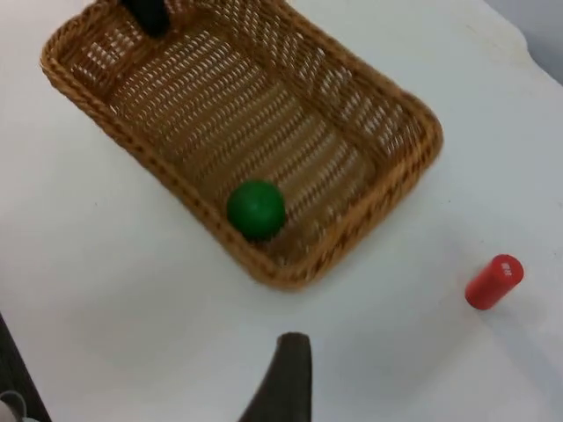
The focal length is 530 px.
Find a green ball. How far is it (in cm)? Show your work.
Position in the image: (255, 204)
Edges: (236, 188), (278, 229)
Span in the image = sqrt((278 - 236)**2 + (229 - 188)**2) = 59 px
True span ~ 5.5 cm
Depth = focal length * true span / span in the image = 530 * 5.5 / 59 = 49.4 cm
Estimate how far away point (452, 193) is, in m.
0.574
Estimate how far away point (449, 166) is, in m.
0.593
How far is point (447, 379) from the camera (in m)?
0.473
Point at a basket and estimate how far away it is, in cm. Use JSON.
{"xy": [244, 94], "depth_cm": 60.6}
